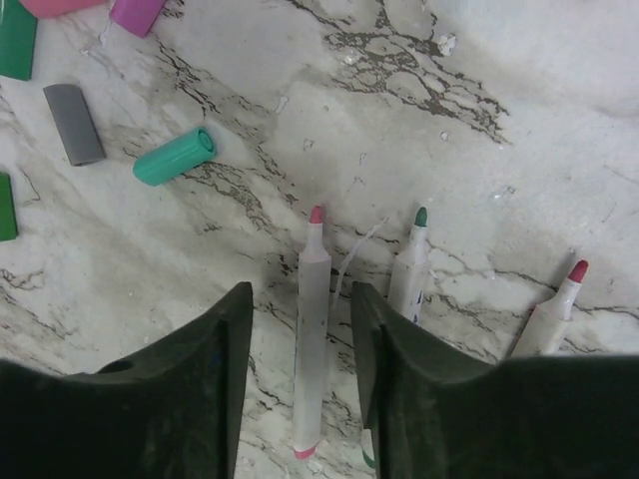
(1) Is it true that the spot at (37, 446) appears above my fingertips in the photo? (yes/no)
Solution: no
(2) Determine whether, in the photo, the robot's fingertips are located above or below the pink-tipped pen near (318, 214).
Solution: below
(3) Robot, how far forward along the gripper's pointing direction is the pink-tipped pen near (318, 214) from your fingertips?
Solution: ~0.8 in
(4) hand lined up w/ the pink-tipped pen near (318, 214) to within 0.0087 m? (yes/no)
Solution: no
